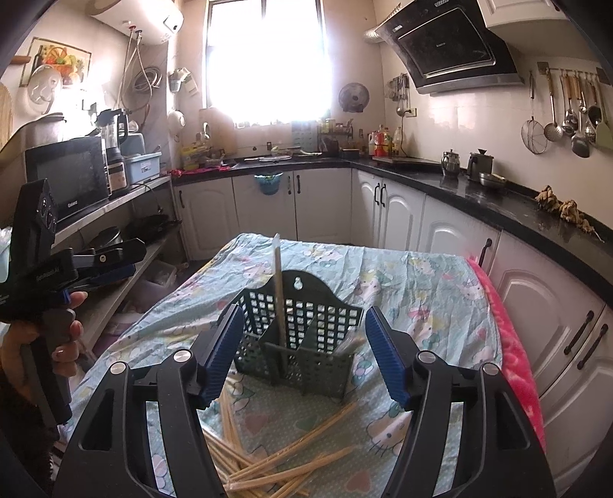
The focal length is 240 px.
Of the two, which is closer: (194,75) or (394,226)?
(394,226)

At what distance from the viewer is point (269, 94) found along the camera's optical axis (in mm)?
1736

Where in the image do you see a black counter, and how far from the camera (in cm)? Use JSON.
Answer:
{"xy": [479, 199], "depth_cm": 57.2}

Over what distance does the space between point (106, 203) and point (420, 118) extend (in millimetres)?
2010

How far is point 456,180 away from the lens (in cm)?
88.1

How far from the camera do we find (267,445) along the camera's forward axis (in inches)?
8.57

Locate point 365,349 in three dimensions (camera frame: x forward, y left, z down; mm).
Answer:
(359, -101, 162)

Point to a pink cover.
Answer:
(510, 345)

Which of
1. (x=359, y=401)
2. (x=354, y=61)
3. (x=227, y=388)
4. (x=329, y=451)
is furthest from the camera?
(x=354, y=61)

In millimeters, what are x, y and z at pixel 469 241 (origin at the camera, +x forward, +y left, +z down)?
(617, -526, -31)

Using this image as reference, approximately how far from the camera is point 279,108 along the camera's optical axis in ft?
5.902

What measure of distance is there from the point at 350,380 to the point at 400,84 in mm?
2125

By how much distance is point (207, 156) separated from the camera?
66.35 inches

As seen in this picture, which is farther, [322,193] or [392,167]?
[322,193]

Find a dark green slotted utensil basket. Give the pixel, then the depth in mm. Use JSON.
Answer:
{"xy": [303, 341], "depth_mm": 268}

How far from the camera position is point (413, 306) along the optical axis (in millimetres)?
440

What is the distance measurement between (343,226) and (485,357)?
150.8cm

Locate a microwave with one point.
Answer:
(69,176)

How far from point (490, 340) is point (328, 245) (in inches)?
20.52

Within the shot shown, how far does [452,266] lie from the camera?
55.6 centimetres

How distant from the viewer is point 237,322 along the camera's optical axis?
0.105m
